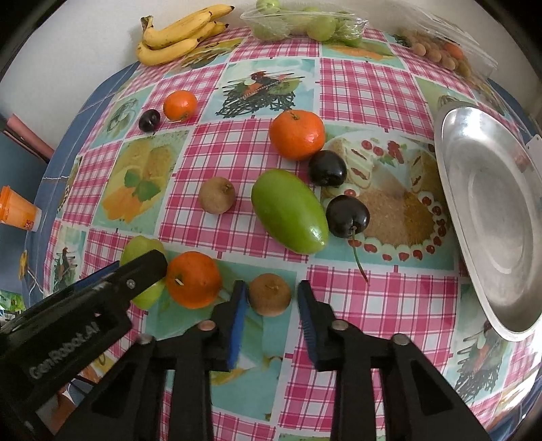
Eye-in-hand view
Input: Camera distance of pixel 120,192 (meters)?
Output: 0.184 m
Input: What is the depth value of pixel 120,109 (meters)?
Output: 0.245 m
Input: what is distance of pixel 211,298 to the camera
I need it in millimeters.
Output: 120 mm
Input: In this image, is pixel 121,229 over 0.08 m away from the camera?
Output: yes
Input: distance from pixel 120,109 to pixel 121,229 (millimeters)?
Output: 255 mm
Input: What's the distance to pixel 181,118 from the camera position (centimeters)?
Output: 17.8 cm
